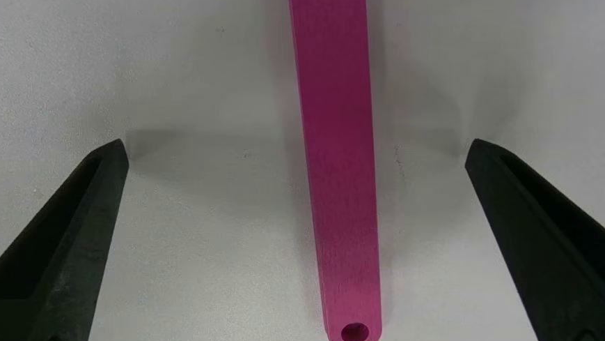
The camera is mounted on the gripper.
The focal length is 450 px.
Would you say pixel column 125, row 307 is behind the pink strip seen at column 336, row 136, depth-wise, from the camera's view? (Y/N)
Y
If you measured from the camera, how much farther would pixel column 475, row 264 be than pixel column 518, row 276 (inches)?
1.8
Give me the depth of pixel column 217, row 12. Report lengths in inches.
4.4
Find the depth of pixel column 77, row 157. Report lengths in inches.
4.8
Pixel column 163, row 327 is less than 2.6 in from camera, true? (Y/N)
N
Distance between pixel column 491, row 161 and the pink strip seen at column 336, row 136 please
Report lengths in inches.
1.5
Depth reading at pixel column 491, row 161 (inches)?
4.3
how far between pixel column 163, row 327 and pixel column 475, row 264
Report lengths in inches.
4.1
